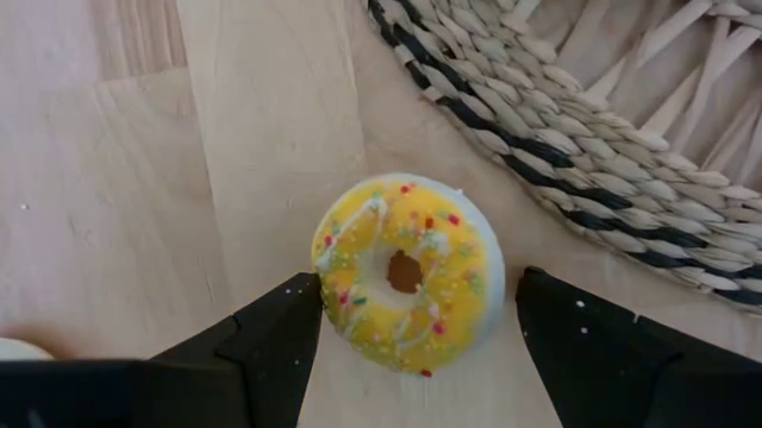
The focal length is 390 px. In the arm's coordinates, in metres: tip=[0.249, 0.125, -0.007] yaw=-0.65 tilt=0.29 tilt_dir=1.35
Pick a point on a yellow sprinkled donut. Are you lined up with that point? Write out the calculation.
Yellow sprinkled donut: pixel (405, 272)
Where the gripper would land: (420, 281)
Error right in the picture ~ -0.003 m
Error up in the picture ~ 0.005 m
Picture right, in the arm's axes = (cos(yaw), sin(yaw)) = (cos(-0.65), sin(-0.65)) = (0.796, -0.605)
Picture up, in the arm's axes = (-sin(yaw), cos(yaw)) = (0.605, 0.796)
Move = error right * picture right + error up * picture up = -0.003 * (0.796, -0.605) + 0.005 * (0.605, 0.796) = (0.001, 0.006) m
New position = tip + move = (0.249, 0.125) + (0.001, 0.006) = (0.250, 0.131) m
Length of the move = sqrt(0.001**2 + 0.006**2) = 0.006 m
Lined up (within 0.02 m)? 0.006 < 0.02, so yes
